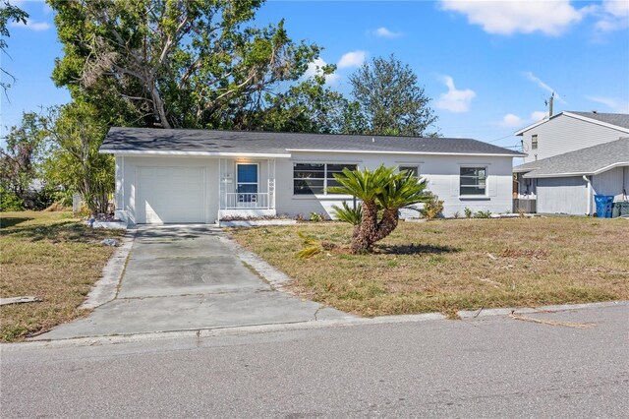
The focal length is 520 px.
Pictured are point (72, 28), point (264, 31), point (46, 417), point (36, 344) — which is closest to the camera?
point (46, 417)

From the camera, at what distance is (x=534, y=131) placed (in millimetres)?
37375

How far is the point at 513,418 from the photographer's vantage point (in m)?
3.67

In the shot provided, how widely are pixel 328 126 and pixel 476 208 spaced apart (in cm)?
1373

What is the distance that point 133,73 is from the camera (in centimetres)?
2675

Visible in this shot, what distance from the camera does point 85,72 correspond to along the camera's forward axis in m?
25.0

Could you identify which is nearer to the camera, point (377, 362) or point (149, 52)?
point (377, 362)

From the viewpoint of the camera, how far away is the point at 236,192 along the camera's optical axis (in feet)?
65.9

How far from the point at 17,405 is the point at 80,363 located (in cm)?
99

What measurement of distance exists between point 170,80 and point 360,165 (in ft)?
43.6

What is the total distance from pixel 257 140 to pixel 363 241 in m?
11.9

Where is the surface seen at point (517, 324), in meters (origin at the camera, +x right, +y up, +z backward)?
(2.45, -1.38, -6.28)

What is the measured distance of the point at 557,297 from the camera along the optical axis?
294 inches

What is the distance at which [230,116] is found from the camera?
3138cm

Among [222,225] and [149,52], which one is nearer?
[222,225]

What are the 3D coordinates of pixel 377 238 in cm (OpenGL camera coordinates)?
(137, -63, -1127)

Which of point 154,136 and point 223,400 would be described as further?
point 154,136

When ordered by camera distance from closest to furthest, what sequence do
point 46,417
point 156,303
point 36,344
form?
point 46,417, point 36,344, point 156,303

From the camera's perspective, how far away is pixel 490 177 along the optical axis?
24.0 m

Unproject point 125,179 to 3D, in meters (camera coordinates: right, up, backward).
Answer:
(-6.79, 1.08, -18.67)

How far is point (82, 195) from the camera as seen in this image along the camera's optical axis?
2039cm

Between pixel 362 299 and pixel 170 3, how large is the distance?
78.8 feet

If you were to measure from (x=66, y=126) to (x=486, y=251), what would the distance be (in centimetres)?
1722
